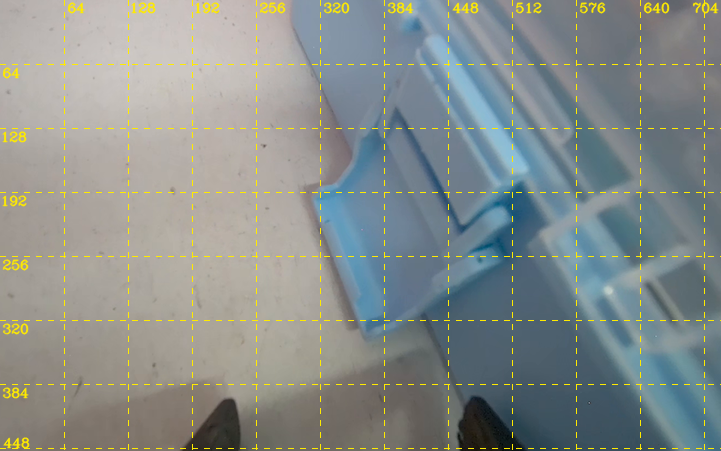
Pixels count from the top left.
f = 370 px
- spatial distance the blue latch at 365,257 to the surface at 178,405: 65 millimeters
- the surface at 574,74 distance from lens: 66 millimeters
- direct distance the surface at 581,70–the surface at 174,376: 116 millimeters
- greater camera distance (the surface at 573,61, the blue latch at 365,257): the blue latch at 365,257
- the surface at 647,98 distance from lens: 59 millimeters
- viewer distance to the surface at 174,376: 101 millimeters
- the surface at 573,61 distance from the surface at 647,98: 13 millimeters
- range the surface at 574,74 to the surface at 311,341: 92 millimeters
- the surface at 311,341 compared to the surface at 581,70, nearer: the surface at 581,70
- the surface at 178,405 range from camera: 98 millimeters
